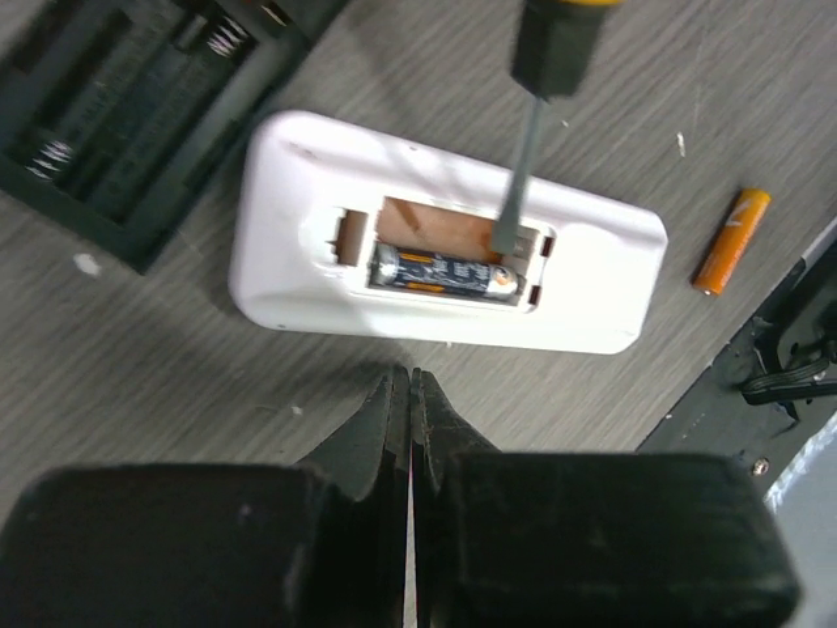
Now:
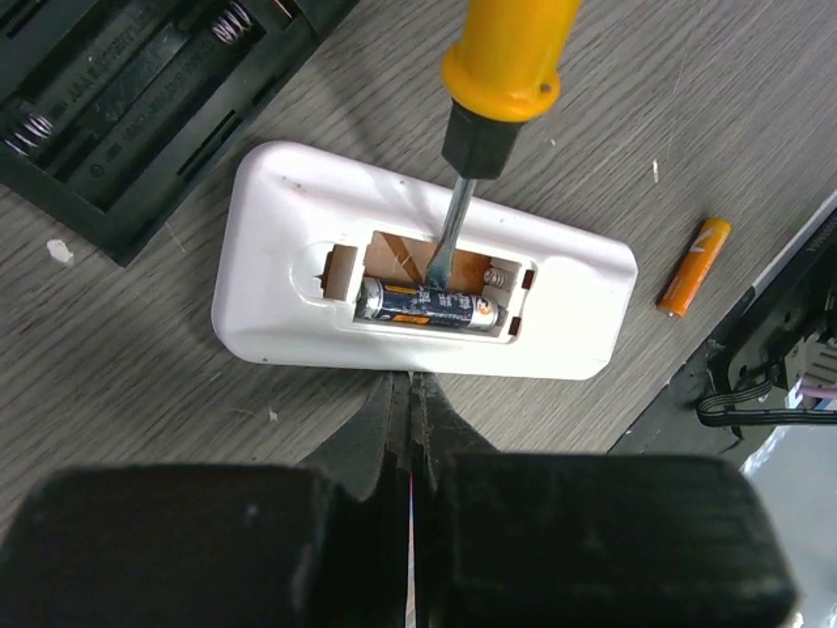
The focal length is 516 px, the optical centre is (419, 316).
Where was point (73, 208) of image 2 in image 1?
[93, 224]
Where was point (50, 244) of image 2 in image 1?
[78, 258]
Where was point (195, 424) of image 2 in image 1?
[224, 420]
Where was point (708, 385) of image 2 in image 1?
[756, 365]
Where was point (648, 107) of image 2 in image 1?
[668, 79]
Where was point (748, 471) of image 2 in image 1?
[809, 455]
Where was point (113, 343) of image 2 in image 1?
[142, 347]
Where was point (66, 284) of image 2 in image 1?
[95, 294]
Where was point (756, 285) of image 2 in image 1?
[807, 257]
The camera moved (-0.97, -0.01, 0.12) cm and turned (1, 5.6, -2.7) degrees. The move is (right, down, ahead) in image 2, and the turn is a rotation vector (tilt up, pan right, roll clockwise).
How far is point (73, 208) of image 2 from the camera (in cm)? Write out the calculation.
Same point in image 1: (93, 224)
Lens distortion: small
Without the rotation = (93, 224) rotated by (-1, -5.6, 2.7) degrees = (24, 210)
Parallax in x = 24 - 73 = -49 px
Pixels from centre = 24 - 419 = -395 px
Depth = (focal length * move right - pixels from centre * move ahead) / parallax = (516 * (-0.97) - (-395) * 0.12) / (-49) = (-500.52 - (-47.4)) / (-49) = -453.12 / (-49) = 9.2 cm
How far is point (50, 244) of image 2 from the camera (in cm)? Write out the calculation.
Same point in image 1: (78, 258)
Lens distortion: small
Without the rotation = (78, 258) rotated by (-1, -5.6, 2.7) degrees = (4, 245)
Parallax in x = 4 - 50 = -46 px
Pixels from centre = 4 - 419 = -415 px
Depth = (focal length * move right - pixels from centre * move ahead) / parallax = (516 * (-0.97) - (-415) * 0.12) / (-46) = (-500.52 - (-49.8)) / (-46) = -450.72 / (-46) = 9.8 cm
